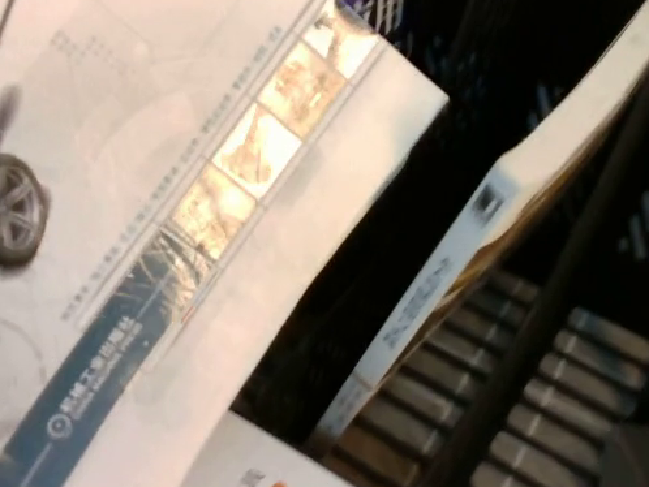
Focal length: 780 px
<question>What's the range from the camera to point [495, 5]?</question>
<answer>roughly 44.1cm</answer>
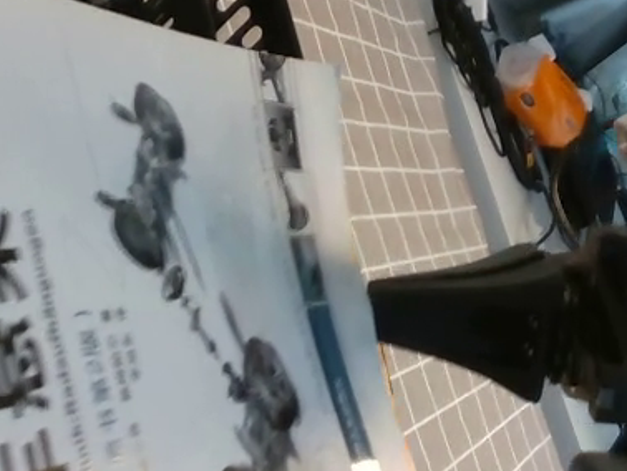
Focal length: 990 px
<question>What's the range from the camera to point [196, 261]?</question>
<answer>roughly 32.0cm</answer>
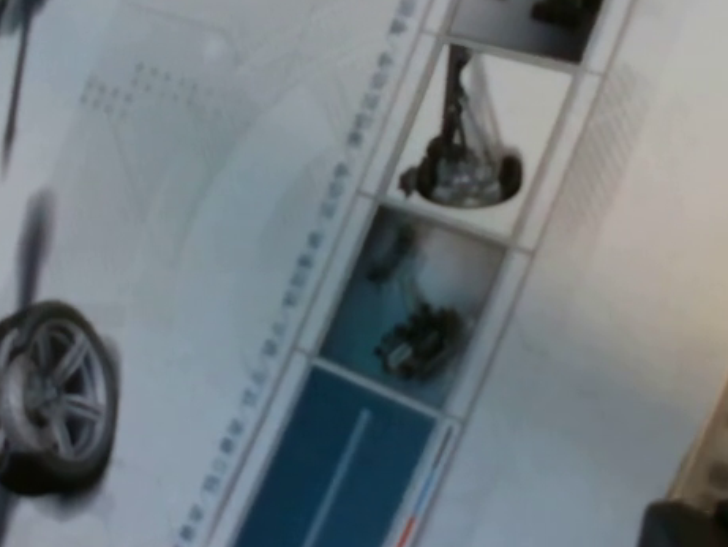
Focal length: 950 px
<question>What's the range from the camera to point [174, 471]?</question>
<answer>roughly 16.3cm</answer>
